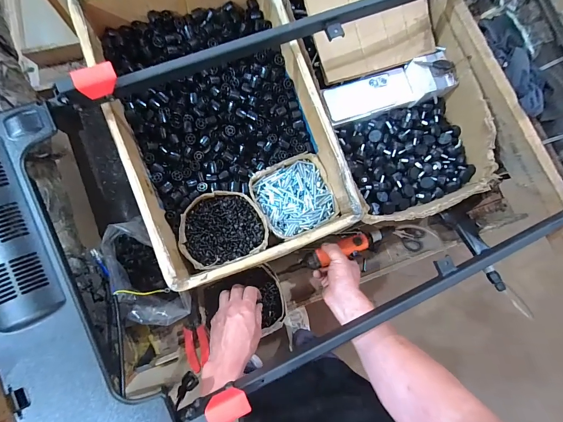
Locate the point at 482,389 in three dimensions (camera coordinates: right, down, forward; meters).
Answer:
(0.879, 0.778, 1.271)

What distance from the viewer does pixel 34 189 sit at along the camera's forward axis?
39.9cm

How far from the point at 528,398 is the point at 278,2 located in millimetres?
1637

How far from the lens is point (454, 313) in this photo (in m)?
1.367

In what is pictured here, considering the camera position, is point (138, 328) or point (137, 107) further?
point (138, 328)

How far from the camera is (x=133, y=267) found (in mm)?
604

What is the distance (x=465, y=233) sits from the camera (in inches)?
28.51

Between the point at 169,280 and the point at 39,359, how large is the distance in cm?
17.9

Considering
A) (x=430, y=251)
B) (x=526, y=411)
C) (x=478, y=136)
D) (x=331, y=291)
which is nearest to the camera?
(x=331, y=291)

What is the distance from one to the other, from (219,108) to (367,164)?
1.113ft

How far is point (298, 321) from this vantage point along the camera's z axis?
4.109ft

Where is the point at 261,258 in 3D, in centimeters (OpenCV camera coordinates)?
(-3.3, 7.9, 47.7)

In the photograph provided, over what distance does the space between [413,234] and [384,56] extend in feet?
1.415

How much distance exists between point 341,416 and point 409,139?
0.649 m

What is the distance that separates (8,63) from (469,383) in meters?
1.847

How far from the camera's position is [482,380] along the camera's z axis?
1281 millimetres

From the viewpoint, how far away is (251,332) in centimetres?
50.2

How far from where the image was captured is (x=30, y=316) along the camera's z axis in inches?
14.78

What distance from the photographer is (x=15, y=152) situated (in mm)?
398

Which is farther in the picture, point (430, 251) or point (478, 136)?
point (430, 251)

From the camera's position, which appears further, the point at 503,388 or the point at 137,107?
the point at 503,388

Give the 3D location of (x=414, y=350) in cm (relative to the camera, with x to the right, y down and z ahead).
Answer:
(19.6, 20.7, 43.1)

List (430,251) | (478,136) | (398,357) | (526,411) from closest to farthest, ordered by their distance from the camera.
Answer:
(398,357) < (478,136) < (430,251) < (526,411)
